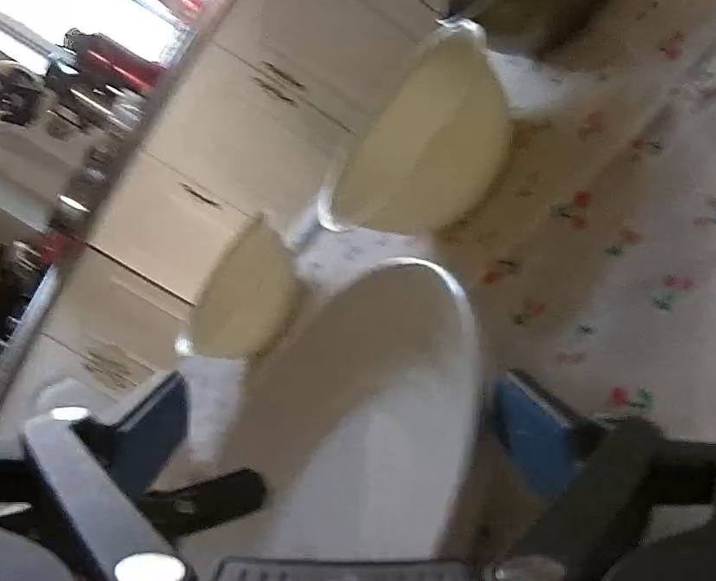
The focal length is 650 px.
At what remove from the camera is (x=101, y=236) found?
1.804 m

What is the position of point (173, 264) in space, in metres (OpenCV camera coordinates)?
(-0.541, -0.070, 1.861)

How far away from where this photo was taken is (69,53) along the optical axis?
5.949ft

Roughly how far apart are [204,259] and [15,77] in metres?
0.952

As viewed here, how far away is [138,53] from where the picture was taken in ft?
6.575

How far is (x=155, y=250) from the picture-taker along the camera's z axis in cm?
182.7

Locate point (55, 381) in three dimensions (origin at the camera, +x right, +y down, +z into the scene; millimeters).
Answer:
(-738, 237, 1475)

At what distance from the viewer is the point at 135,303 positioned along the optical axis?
181.4 centimetres

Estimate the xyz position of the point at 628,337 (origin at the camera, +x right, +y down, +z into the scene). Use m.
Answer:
(0.070, 0.013, 0.160)

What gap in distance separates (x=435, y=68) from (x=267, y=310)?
0.543 ft

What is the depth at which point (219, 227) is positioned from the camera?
177.3cm

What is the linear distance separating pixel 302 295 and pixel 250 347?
0.148 feet

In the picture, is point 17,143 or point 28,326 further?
point 17,143

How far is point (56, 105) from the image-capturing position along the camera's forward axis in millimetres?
1928

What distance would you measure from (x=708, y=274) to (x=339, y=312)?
0.349 feet

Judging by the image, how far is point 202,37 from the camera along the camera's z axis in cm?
143.5

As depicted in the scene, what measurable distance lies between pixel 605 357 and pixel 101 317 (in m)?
1.714

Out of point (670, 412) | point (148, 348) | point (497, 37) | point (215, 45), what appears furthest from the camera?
point (148, 348)

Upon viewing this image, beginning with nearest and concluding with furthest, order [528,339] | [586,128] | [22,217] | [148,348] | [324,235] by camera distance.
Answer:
[528,339] < [586,128] < [324,235] < [148,348] < [22,217]

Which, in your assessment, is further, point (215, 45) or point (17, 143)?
point (17, 143)

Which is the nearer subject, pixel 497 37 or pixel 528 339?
pixel 528 339

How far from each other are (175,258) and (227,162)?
1.202ft

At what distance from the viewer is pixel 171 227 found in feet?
5.834
